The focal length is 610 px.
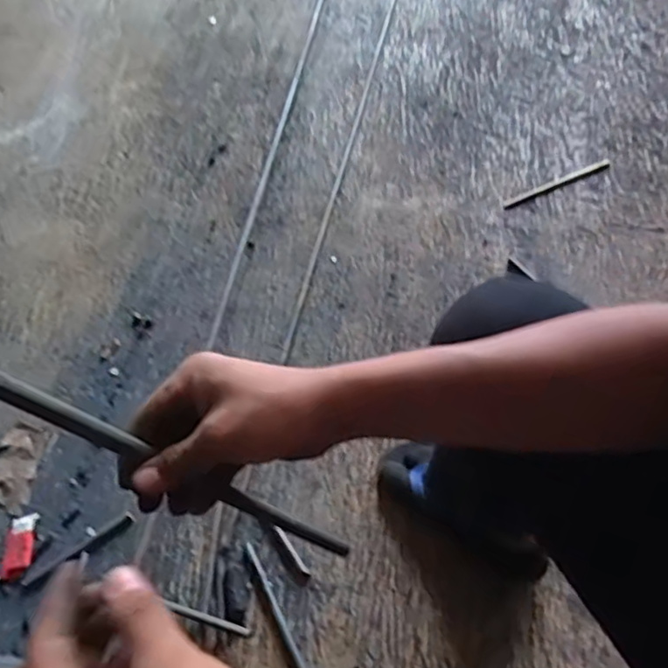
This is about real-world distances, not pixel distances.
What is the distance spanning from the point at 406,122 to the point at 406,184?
17.5cm

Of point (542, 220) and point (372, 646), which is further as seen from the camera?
point (542, 220)

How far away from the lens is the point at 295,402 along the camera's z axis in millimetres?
335

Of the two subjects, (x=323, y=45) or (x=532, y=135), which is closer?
(x=532, y=135)

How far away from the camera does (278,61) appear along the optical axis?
142.3 centimetres

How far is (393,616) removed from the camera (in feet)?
2.485

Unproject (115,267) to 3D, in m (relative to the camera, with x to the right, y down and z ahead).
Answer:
(-0.391, -0.117, 1.145)

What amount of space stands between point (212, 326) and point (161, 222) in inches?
10.49

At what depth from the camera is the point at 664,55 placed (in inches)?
50.62

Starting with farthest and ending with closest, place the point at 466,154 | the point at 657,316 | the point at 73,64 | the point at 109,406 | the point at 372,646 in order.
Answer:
1. the point at 73,64
2. the point at 466,154
3. the point at 109,406
4. the point at 372,646
5. the point at 657,316

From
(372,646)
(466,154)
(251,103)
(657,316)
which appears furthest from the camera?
(251,103)

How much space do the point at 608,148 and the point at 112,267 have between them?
3.139 ft

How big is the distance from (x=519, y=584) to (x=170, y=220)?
885mm

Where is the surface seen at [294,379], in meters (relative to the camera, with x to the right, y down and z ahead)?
(-0.022, 0.026, 0.343)

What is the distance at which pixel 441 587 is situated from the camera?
0.767m

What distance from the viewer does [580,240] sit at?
104.2 centimetres

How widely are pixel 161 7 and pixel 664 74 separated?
48.01 inches

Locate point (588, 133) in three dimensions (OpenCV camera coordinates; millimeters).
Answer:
(502, -393, 1176)

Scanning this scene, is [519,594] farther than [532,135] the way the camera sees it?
No

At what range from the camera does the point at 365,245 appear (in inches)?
43.29

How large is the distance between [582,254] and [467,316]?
26.03 inches

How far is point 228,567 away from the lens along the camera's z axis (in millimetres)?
811

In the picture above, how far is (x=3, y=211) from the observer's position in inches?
50.58
